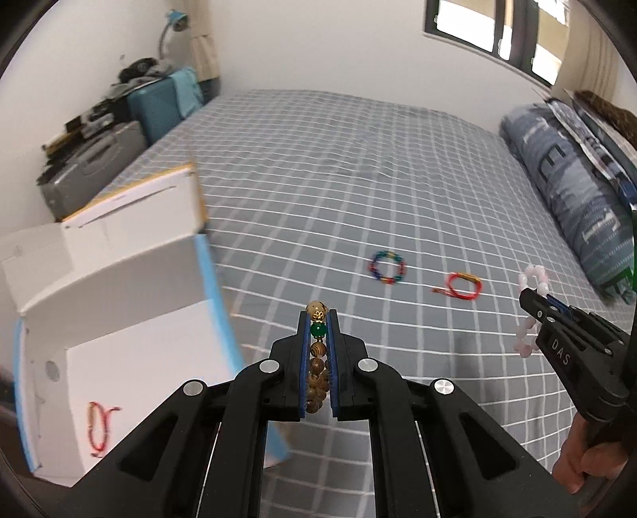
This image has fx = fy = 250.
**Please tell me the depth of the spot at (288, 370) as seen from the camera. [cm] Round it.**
8

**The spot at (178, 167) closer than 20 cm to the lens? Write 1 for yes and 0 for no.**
0

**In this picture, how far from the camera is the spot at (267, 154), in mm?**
626

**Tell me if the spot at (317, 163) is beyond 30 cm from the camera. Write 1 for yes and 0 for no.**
1

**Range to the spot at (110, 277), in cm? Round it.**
21

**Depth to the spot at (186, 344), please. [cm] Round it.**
27

